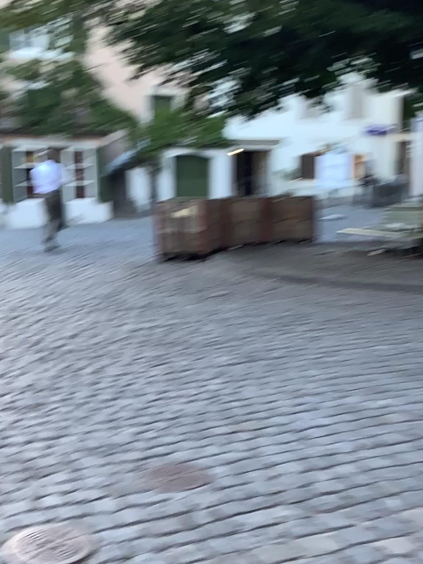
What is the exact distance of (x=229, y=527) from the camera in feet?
9.23

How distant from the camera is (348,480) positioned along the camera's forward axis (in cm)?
325

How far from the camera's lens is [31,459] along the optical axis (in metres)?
3.54

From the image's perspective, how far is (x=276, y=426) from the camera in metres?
3.97

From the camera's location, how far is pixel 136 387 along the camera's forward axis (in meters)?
4.76

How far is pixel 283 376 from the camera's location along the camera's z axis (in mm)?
4930

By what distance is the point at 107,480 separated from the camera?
10.8 feet

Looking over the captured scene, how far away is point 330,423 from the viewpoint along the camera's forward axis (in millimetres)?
4014

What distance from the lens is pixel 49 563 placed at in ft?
8.27
